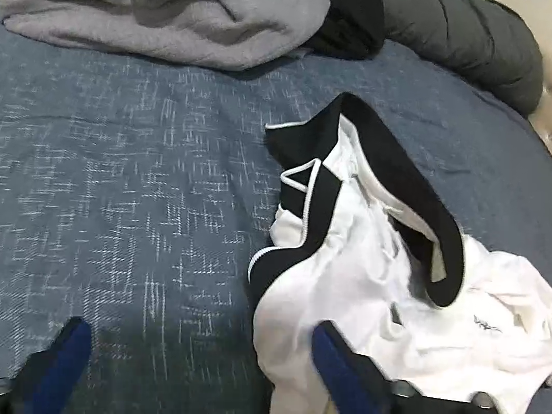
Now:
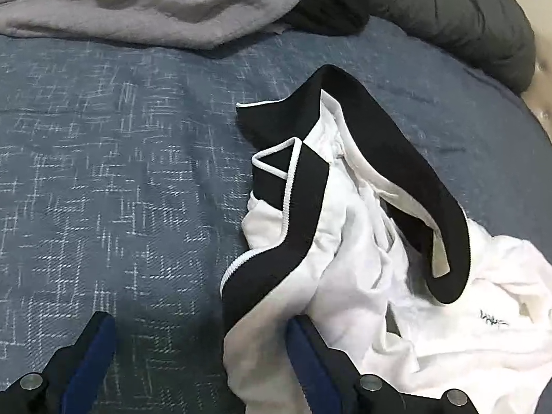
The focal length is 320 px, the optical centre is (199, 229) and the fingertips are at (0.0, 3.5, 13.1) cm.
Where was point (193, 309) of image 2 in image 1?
[230, 300]
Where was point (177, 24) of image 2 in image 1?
[211, 46]
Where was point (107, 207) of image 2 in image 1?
[155, 210]
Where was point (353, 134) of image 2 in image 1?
[366, 156]
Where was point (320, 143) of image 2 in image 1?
[337, 164]
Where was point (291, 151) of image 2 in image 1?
[311, 170]
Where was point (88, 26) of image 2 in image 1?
[128, 42]
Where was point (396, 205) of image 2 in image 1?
[401, 220]
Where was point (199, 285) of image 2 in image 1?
[235, 280]
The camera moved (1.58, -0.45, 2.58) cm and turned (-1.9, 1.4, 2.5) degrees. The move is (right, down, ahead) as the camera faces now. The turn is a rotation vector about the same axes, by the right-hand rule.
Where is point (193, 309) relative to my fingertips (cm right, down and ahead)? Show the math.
Match in image 1: (230, 300)
Lens distortion: small
Corrected for the turn = (230, 300) rotated by (1.9, -1.4, -2.5) degrees = (225, 288)
Disparity in x = 225 - 193 = 32 px
Pixels from centre = 225 - 199 = 26 px
Depth = (focal length × move right - pixels from centre × move ahead) / disparity = (320 × 1.58 - 26 × 2.58) / 32 = (505.6 - 67.08) / 32 = 438.52 / 32 = 13.7 cm
Right of the camera = (x - centre x) × depth / focal length = (193 - 199) × 13.7 / 320 = -0.3 cm
Down from the camera = (y - centre y) × depth / focal length = (309 - 229) × 13.7 / 320 = 3.4 cm
From the fingertips = (right, down, depth) - fingertips = (-0.3, 3.4, 13.7) - (0.0, 3.5, 13.1) = (-0.3, -0.1, 0.6) cm
Between the fingers? maybe
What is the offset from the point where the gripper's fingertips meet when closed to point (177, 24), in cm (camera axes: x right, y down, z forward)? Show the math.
Match in image 1: (211, 46)
Lens distortion: too large to triangulate
Depth by eye ≈ 23.8 cm
Right of the camera ≈ -2.0 cm
Down from the camera ≈ -18.0 cm
From the fingertips = (right, down, depth) - fingertips = (-2.0, -18.0, 23.8) - (0.0, 3.5, 13.1) = (-2.0, -21.5, 10.7) cm
Between the fingers? no
